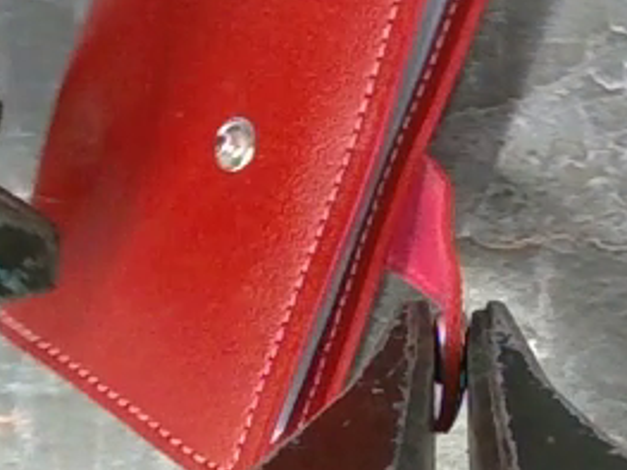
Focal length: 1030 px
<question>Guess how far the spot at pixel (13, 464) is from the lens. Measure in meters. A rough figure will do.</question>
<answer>0.23 meters</answer>
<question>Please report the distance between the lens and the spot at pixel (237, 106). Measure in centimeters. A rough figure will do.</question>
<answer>17 centimeters</answer>
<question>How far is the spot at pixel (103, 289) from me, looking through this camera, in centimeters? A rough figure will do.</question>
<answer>19 centimeters</answer>
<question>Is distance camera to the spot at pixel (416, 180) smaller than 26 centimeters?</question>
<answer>yes</answer>
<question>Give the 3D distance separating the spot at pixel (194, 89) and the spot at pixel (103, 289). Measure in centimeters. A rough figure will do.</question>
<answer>4 centimeters</answer>
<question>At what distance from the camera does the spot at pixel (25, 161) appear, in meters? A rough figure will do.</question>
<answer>0.23 meters</answer>
